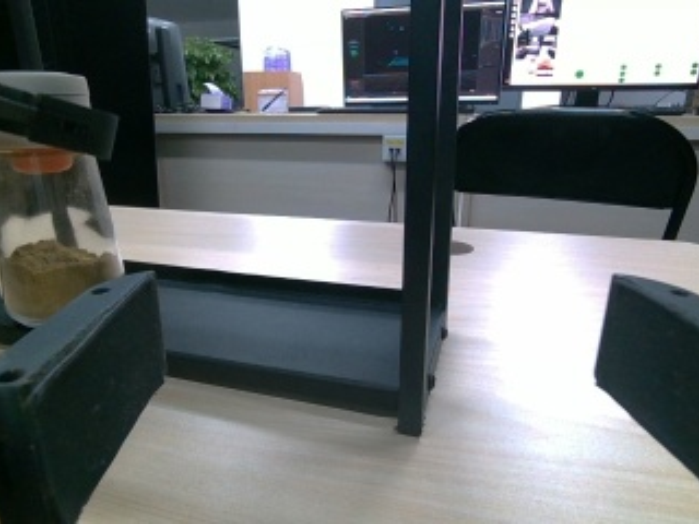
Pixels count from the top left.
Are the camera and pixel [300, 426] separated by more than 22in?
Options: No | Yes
No
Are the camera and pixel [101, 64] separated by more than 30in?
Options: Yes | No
Yes
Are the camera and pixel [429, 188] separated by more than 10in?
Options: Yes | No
No
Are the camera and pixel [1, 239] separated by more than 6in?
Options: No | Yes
Yes
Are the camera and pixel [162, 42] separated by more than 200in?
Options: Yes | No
No
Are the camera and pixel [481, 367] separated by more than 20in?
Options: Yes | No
No
